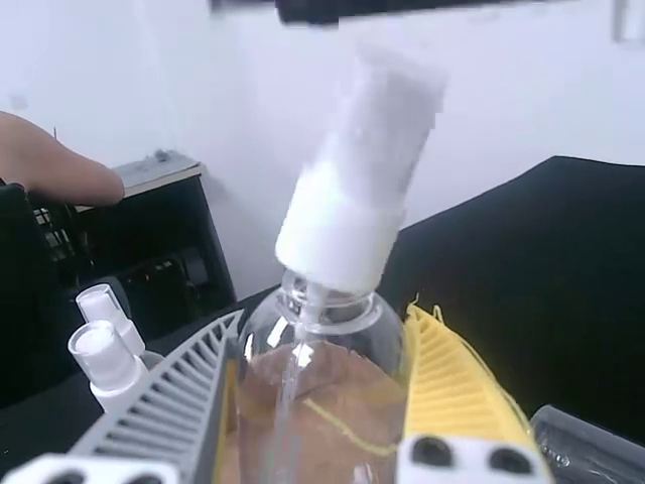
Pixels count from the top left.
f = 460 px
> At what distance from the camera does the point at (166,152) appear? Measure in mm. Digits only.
1676
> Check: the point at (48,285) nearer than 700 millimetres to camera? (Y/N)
Y.
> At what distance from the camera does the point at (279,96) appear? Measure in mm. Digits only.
1264
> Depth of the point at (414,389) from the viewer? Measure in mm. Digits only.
98
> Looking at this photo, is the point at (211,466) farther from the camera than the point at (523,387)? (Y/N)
N.
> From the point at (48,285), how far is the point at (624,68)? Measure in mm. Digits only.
810
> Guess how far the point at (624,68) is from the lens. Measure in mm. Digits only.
628
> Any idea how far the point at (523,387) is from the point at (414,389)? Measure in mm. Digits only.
268
